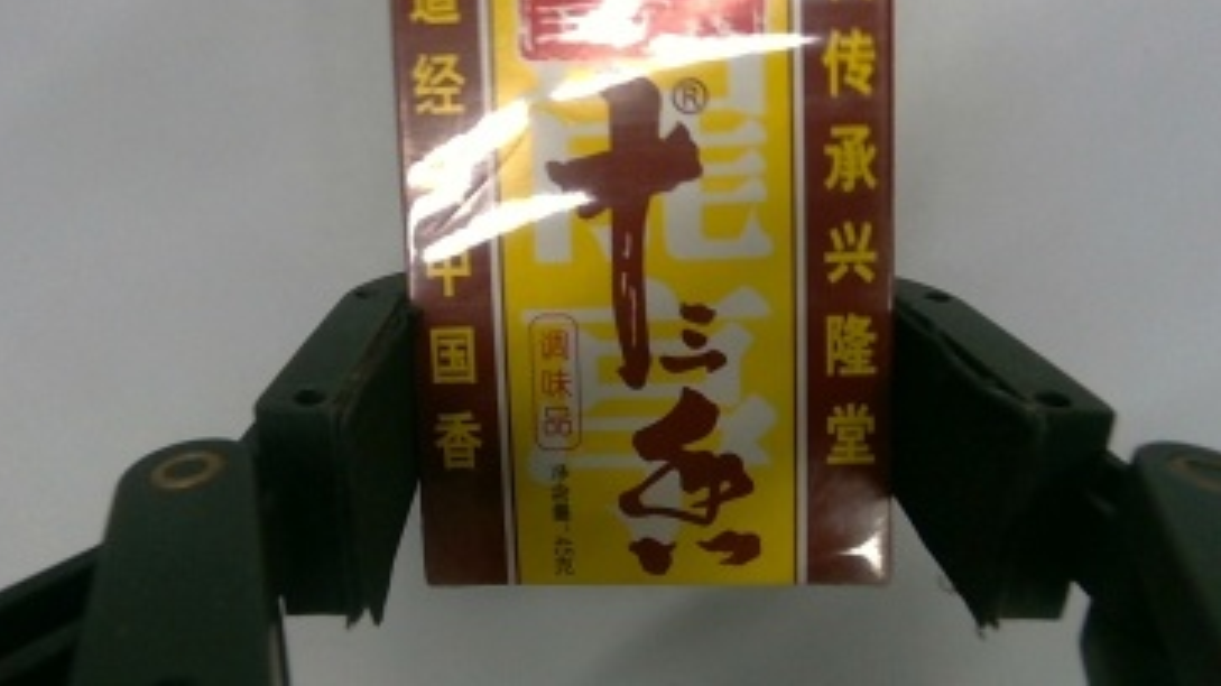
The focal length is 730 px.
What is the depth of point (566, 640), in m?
0.119
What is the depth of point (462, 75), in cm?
7.9
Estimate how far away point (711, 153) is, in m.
0.077
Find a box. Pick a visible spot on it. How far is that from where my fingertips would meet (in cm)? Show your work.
Where the fingertips would meet: at (628, 331), depth ~ 11.4 cm
Box: at (640, 21), depth ~ 7.6 cm
Forward = object depth - fingertip depth = 7.6 - 11.4 = -3.8 cm
Right of the fingertips ~ -0.2 cm
Down from the fingertips ~ -3.5 cm
Straight-line distance = sqrt(forward**2 + right**2 + down**2) = sqrt((-3.8)**2 + (-0.2)**2 + (-3.5)**2) = 5.2 cm
